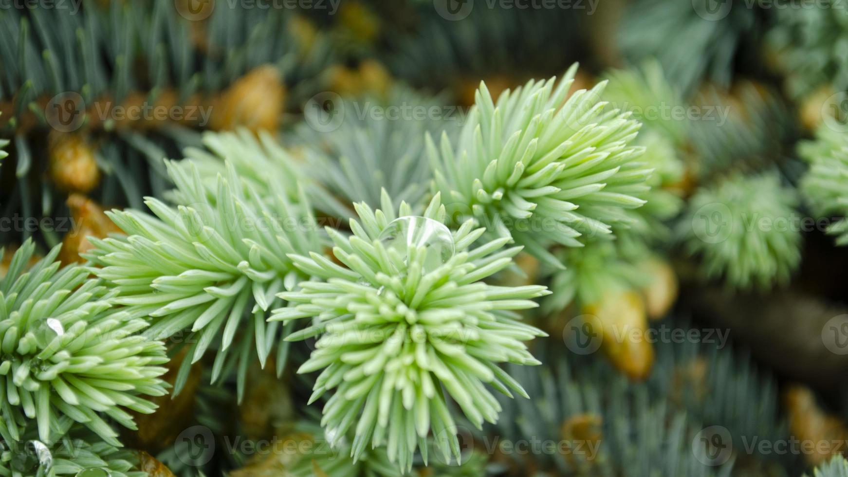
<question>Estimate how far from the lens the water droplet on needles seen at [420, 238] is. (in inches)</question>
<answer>Somewhere near 4.3 in.</answer>
